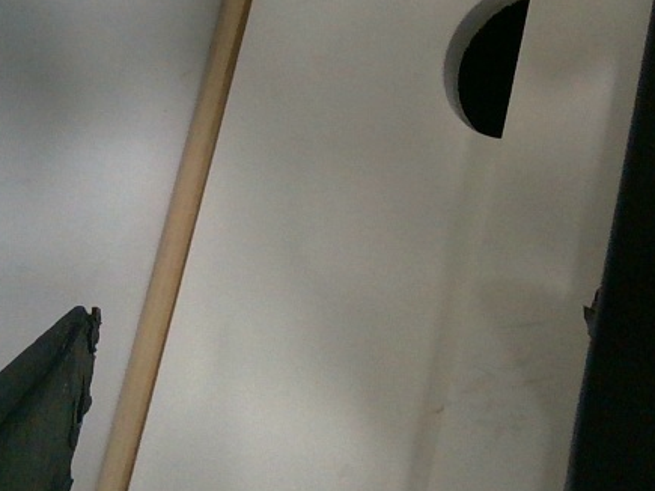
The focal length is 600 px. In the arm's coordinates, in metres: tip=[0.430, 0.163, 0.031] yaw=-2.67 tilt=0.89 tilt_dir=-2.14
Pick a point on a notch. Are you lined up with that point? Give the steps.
Notch: pixel (491, 67)
Going straight down, the gripper lands at: (10, 214)
Offset right in the image ≈ 0.071 m
Offset up in the image ≈ 0.045 m
Image right, in the arm's axes = (cos(yaw), sin(yaw)) = (cos(-2.67), sin(-2.67)) = (-0.891, -0.454)
Image up, in the arm's axes = (-sin(yaw), cos(yaw)) = (0.454, -0.891)
Move = offset right × image right + offset up × image up = 0.071 × (-0.891, -0.454) + 0.045 × (0.454, -0.891) = (-0.043, -0.072) m
Goal = tip + move = (0.430, 0.163) + (-0.043, -0.072) = (0.387, 0.091) m
Length of the move = √((-0.043)² + (-0.072)²) = 0.084 m
Lined up (within 0.02 m)? 0.084 ≥ 0.02, so no
